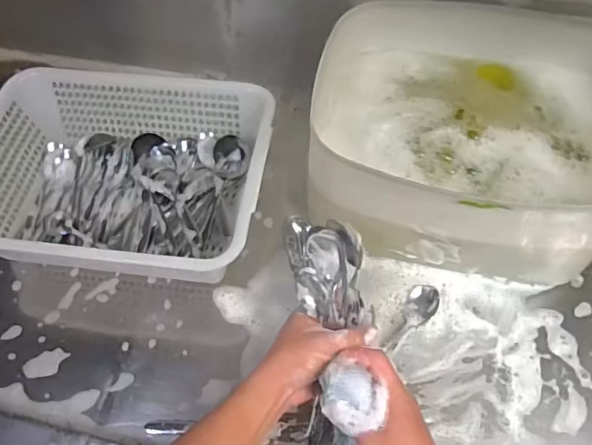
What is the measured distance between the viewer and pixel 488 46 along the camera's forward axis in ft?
2.472

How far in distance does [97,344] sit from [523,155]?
0.569m

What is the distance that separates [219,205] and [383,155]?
233 mm

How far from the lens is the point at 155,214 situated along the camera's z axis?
2.291ft

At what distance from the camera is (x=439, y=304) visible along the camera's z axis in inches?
25.22

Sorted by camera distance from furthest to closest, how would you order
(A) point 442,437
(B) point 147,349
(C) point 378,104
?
(C) point 378,104 → (B) point 147,349 → (A) point 442,437

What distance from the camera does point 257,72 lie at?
84.4 cm

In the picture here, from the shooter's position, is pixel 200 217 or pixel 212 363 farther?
pixel 200 217

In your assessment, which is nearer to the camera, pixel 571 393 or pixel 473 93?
pixel 571 393

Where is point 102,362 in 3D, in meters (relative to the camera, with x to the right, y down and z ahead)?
(-0.235, 0.170, 0.607)

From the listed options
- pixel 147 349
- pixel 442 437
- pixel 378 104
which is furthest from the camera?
pixel 378 104

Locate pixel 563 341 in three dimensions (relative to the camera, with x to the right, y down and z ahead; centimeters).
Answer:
(31.2, 14.0, 61.5)

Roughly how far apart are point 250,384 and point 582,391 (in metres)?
0.375

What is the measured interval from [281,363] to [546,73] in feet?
1.709

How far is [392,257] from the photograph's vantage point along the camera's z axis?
644mm

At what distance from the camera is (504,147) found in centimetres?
65.1

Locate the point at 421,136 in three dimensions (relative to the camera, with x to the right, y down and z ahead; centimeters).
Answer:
(15.6, -10.7, 65.9)

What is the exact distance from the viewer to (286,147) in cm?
80.0

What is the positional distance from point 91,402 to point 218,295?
0.194 m

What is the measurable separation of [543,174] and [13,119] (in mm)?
698

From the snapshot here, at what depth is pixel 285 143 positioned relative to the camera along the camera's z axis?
2.635 feet

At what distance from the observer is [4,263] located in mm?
683
